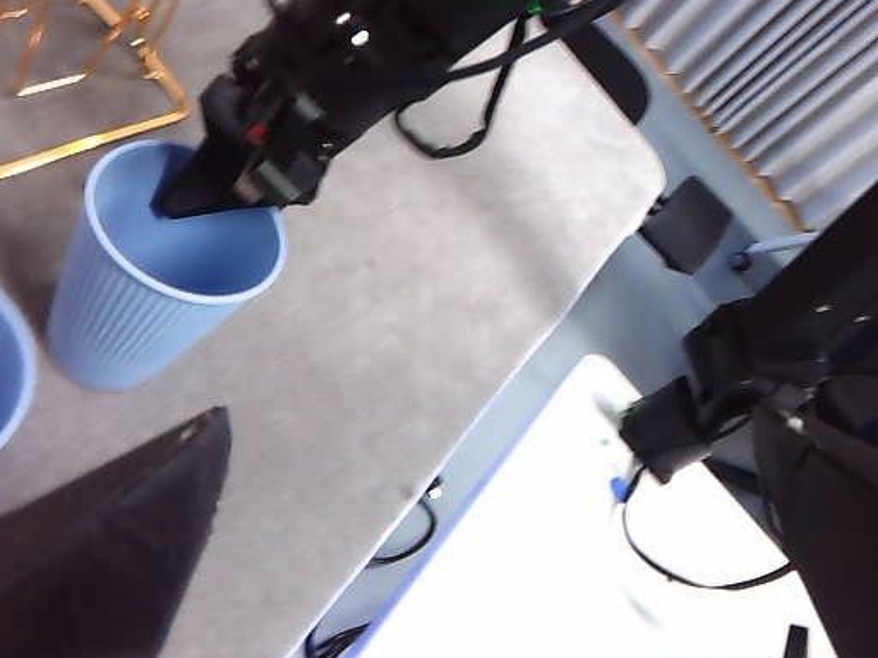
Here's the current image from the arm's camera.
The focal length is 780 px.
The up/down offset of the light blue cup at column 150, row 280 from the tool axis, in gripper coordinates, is 38 mm down.
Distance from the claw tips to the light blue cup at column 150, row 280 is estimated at 218 mm.
